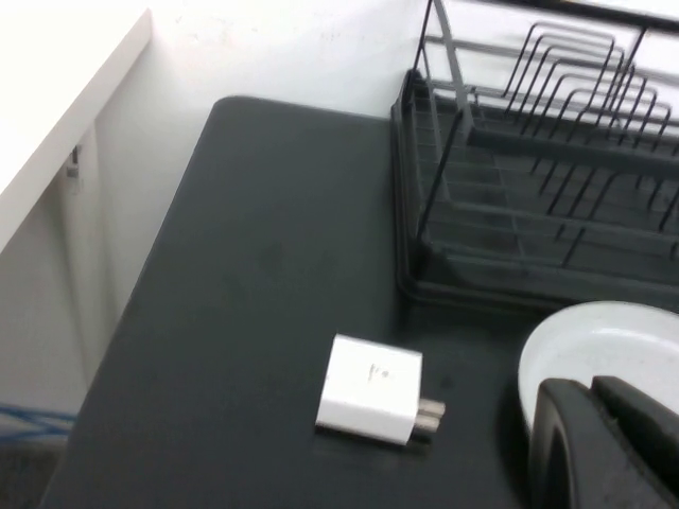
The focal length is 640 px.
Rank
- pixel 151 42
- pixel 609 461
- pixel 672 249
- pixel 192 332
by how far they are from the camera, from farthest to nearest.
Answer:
1. pixel 151 42
2. pixel 672 249
3. pixel 192 332
4. pixel 609 461

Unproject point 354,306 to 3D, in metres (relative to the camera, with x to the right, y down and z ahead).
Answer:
(0.014, 0.032, 0.463)

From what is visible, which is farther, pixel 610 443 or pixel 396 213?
pixel 396 213

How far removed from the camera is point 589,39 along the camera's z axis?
2.233 ft

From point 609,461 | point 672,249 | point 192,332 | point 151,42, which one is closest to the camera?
point 609,461

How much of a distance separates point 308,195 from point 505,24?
29.7cm

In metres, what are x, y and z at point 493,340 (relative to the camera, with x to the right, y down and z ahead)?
(0.112, 0.055, 0.454)

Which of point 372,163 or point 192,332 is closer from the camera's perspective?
point 192,332

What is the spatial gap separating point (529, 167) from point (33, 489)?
99.4 cm

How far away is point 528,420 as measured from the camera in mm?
383

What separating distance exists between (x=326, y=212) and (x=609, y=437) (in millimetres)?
474

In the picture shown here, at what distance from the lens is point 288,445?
1.195 ft

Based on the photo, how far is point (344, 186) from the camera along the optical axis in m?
0.591

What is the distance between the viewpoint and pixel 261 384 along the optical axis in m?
0.397

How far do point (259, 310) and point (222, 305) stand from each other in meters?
0.026

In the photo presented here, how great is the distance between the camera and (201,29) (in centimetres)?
69.1

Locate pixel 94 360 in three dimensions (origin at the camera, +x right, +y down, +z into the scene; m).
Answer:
(-0.349, 0.141, 0.937)

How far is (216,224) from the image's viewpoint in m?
0.521

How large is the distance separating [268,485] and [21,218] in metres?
0.281

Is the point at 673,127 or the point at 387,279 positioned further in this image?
the point at 673,127

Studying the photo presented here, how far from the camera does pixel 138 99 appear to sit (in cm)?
74.3

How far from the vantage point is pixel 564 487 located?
9.1 cm

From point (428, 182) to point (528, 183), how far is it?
0.117 metres
